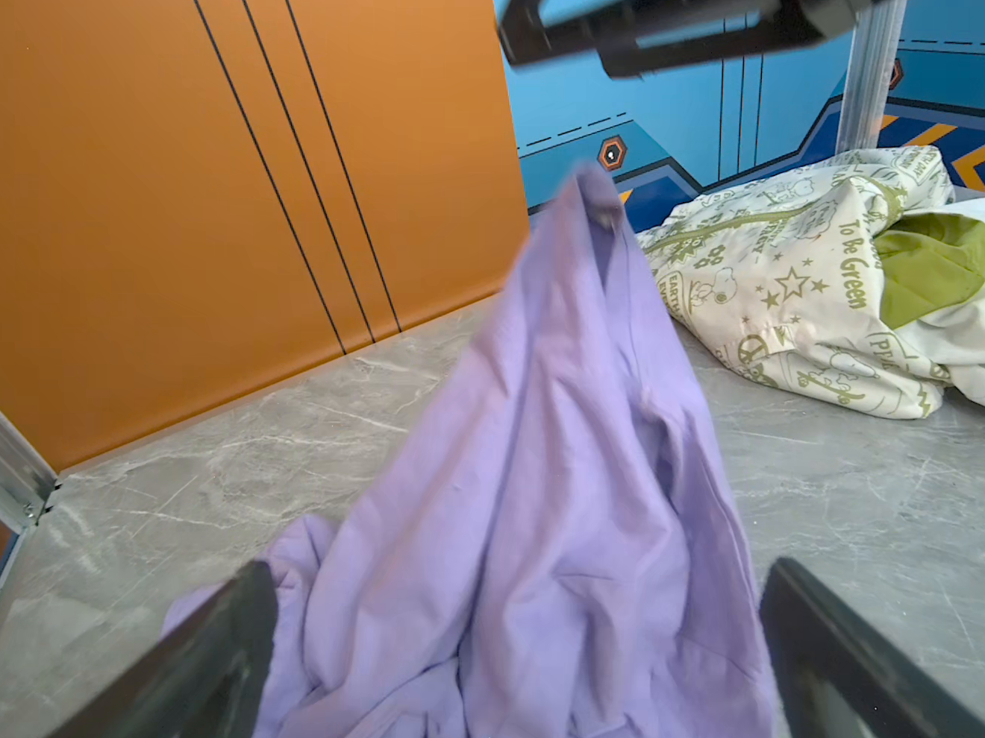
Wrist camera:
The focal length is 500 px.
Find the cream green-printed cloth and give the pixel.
800,282
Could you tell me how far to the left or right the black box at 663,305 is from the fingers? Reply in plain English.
I don't see the black box anywhere in the frame.
